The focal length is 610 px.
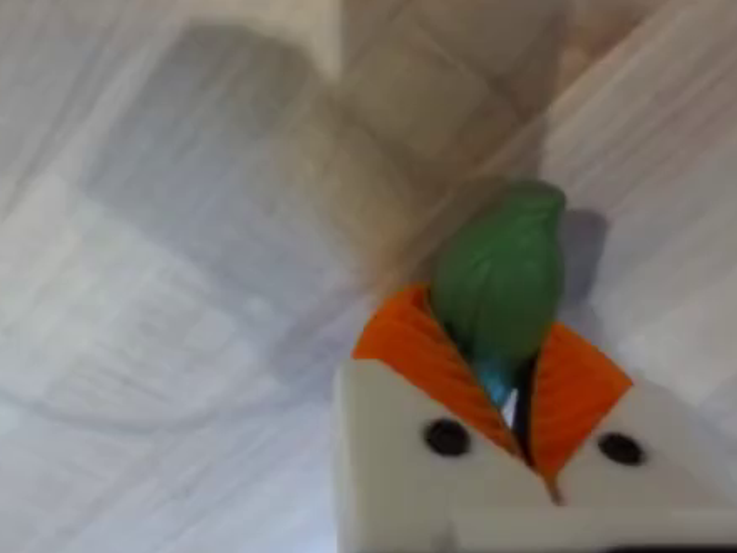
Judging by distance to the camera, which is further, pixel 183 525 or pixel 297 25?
pixel 183 525

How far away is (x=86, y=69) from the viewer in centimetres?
15.6

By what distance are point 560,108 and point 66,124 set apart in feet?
0.450

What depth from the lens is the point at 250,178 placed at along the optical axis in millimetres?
177

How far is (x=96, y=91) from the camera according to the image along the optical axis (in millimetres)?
159

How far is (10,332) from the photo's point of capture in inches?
7.67

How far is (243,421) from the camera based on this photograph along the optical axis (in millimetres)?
226

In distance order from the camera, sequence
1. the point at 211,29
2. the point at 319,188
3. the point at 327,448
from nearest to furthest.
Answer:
the point at 211,29, the point at 319,188, the point at 327,448

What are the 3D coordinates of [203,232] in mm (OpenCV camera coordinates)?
(-51, -14, 184)

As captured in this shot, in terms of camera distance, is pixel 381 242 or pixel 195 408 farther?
pixel 195 408

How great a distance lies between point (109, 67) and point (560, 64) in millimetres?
120

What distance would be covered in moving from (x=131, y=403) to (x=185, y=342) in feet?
0.117

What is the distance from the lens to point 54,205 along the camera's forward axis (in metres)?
0.174

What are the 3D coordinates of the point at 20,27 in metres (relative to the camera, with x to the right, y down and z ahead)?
(-0.088, -0.063, 0.150)

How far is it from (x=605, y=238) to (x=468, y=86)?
69 millimetres

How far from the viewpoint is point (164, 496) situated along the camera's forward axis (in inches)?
9.56

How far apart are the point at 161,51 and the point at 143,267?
0.066 m

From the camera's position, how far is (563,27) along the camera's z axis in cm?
16.5

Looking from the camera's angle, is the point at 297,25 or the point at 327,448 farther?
the point at 327,448

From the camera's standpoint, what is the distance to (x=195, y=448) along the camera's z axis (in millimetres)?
230

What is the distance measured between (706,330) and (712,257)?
0.102 ft

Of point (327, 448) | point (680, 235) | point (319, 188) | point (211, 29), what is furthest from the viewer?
point (327, 448)

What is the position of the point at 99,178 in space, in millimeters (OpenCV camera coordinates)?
(-78, -28, 172)
